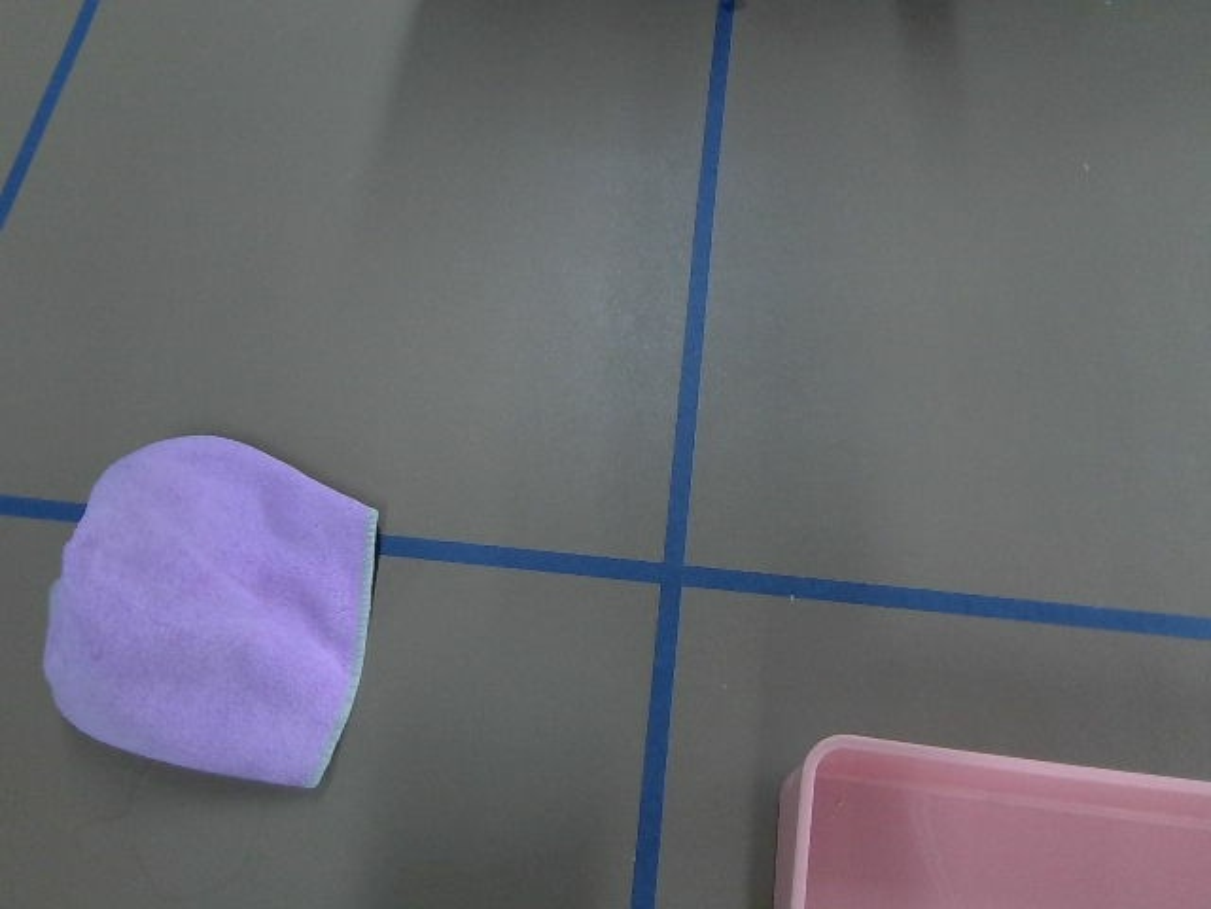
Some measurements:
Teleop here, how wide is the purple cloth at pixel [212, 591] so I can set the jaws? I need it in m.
Approx. 0.129 m

